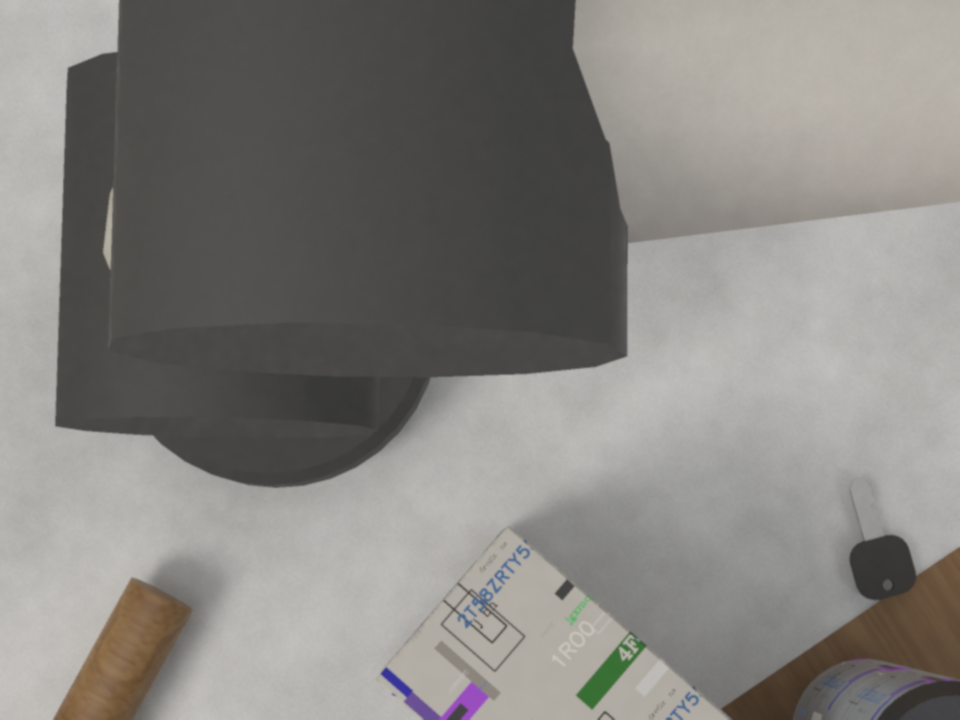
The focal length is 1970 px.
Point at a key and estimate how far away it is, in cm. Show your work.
Position in the image: (878, 552)
Opposite edges: (857, 478), (891, 596)
Size in pixels = sqrt((891 - 857)^2 + (596 - 478)^2) = 123 px
True size: about 4.4 cm
Depth = focal length * true size / size in pixels = 1970 * 4.4 / 123 = 70.5 cm
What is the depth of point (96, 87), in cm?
51.7
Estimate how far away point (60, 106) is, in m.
0.73
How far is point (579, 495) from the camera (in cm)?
71.5
